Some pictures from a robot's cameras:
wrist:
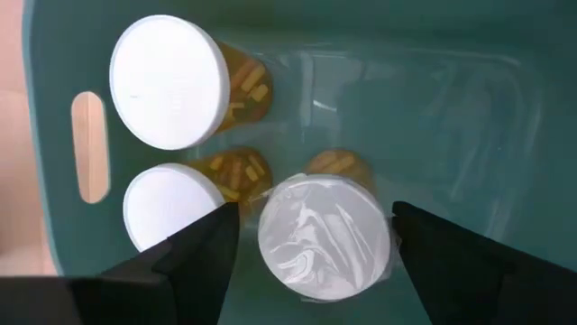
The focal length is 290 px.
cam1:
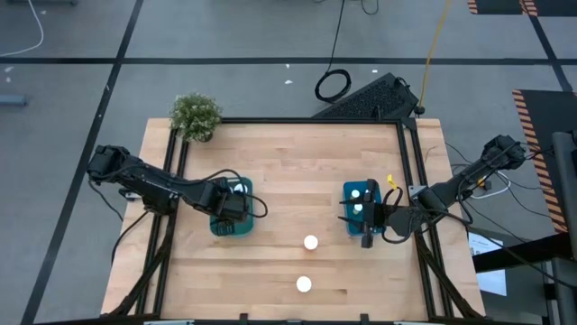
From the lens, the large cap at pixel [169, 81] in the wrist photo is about 9.6 cm away.
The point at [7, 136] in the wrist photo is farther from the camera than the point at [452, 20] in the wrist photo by 9.3 cm.
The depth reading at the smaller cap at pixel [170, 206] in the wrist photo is 10.4 cm.
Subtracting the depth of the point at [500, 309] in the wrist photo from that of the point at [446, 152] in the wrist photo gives 8.7 cm.
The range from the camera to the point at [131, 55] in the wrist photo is 9.7 cm.
